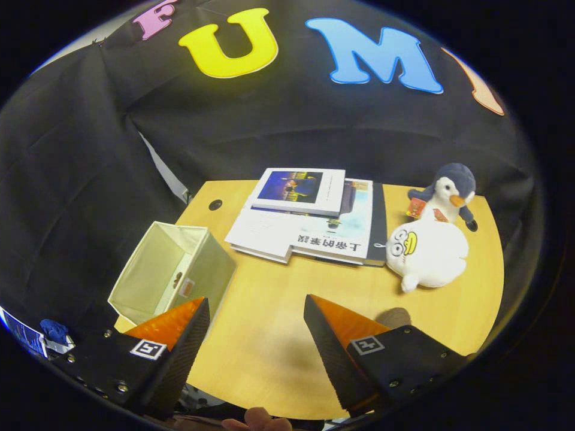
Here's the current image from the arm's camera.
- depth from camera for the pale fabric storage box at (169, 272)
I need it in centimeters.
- approx. 48 centimeters
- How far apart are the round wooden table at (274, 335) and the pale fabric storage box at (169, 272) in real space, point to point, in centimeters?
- approx. 37 centimeters
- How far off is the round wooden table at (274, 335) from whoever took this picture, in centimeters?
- approx. 34 centimeters
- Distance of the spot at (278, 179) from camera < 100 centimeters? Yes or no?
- yes
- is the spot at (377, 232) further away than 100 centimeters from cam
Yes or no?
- no
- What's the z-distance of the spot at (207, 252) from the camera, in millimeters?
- approx. 364 millimeters
